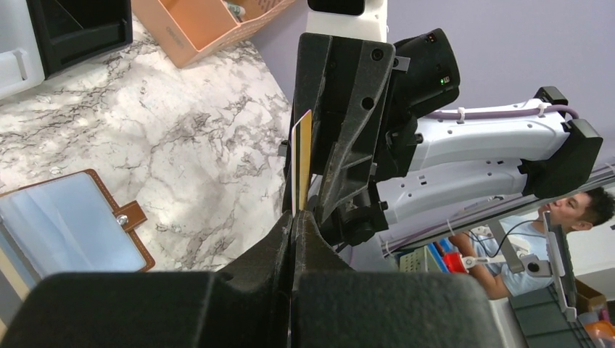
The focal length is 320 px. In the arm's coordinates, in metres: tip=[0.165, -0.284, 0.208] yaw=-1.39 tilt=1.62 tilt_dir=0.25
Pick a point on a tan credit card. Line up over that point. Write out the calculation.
Tan credit card: pixel (302, 128)
Where the gripper would land: (82, 316)
Gap right in the picture ≈ -0.013 m (as if seen from straight overhead; perspective puts the point's pixel right of the landing spot)
Gap up in the picture ≈ 0.046 m
Picture right, in the arm's axes = (cos(yaw), sin(yaw)) = (cos(-1.39), sin(-1.39)) = (0.180, -0.984)
Picture up, in the arm's axes = (-sin(yaw), cos(yaw)) = (0.984, 0.180)
Move = gap right × picture right + gap up × picture up = -0.013 × (0.180, -0.984) + 0.046 × (0.984, 0.180) = (0.043, 0.021) m
New position = tip + move = (0.165, -0.284) + (0.043, 0.021) = (0.208, -0.263) m
Length of the move = √(0.043² + 0.021²) = 0.048 m
Lined up already (within 0.02 m)? 0.048 ≥ 0.02, so no
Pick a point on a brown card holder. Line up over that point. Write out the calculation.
Brown card holder: pixel (131, 210)
Where the gripper would land: (82, 316)
Gap right in the picture ≈ -0.008 m (as if seen from straight overhead; perspective puts the point's pixel right of the landing spot)
Gap up in the picture ≈ 0.088 m
Picture right, in the arm's axes = (cos(yaw), sin(yaw)) = (cos(-1.39), sin(-1.39)) = (0.180, -0.984)
Picture up, in the arm's axes = (-sin(yaw), cos(yaw)) = (0.984, 0.180)
Move = gap right × picture right + gap up × picture up = -0.008 × (0.180, -0.984) + 0.088 × (0.984, 0.180) = (0.085, 0.024) m
New position = tip + move = (0.165, -0.284) + (0.085, 0.024) = (0.250, -0.260) m
Length of the move = √(0.085² + 0.024²) = 0.088 m
Lined up already (within 0.02 m)? 0.088 ≥ 0.02, so no
